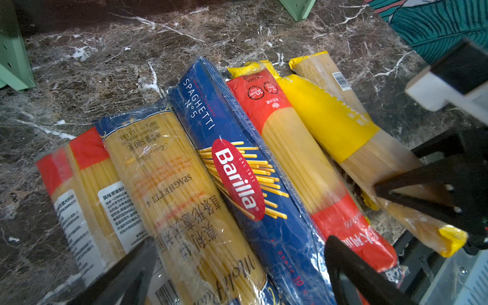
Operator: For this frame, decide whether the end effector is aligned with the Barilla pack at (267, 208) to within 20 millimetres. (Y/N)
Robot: N.
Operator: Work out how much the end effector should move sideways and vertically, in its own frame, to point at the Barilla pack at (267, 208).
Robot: Right: 26 millimetres; down: 28 millimetres.
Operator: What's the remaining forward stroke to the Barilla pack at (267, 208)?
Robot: 54 millimetres.
